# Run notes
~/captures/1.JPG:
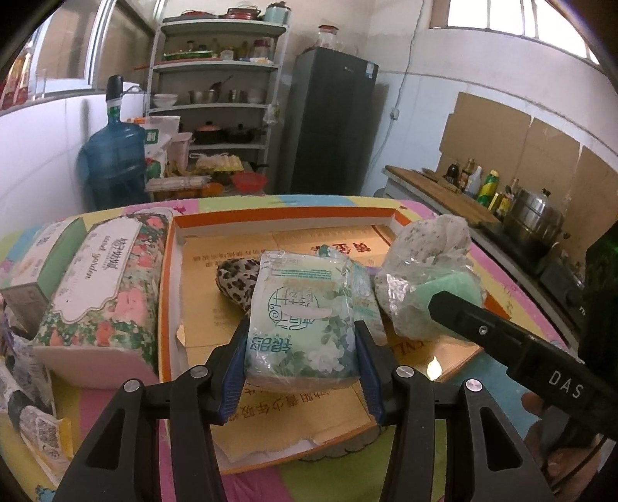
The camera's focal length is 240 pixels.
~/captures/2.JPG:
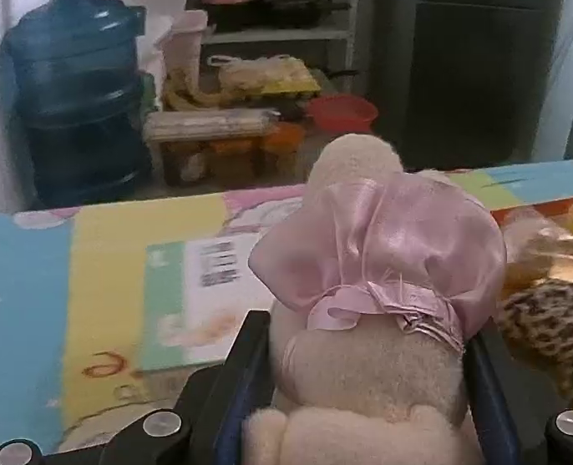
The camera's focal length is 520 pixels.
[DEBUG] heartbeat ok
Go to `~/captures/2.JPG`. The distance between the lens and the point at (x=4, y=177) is 32.6 in.
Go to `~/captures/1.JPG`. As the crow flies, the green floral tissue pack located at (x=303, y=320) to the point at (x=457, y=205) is 39.7 in.
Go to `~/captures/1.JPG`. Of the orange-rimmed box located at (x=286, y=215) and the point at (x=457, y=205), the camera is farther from the point at (x=457, y=205).
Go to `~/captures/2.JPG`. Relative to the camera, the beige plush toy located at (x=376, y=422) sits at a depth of 3.2 in.
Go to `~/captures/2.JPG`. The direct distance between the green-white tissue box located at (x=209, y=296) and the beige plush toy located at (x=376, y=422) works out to 6.3 in.
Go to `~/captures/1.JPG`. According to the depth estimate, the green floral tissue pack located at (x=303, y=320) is 4.2 in from the camera.
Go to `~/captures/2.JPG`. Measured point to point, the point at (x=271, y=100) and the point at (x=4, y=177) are 30.5 in apart.
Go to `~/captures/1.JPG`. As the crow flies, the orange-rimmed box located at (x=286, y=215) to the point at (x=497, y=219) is 46.0 in.
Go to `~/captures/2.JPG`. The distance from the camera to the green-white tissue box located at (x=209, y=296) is 9.2 in.
